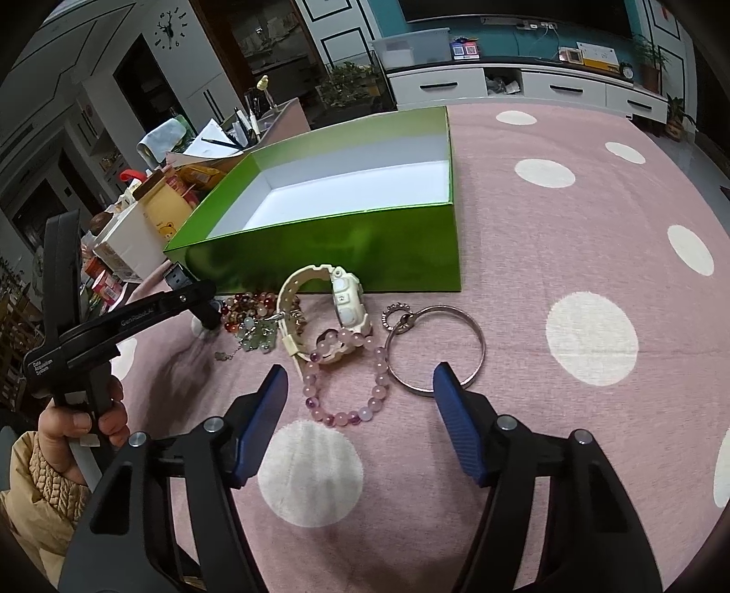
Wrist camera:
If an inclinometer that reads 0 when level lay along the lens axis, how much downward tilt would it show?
49°

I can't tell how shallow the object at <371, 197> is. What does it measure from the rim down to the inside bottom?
7 cm

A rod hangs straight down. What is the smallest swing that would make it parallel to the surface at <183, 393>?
90°

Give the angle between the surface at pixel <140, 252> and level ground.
89°

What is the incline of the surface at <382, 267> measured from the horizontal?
88°

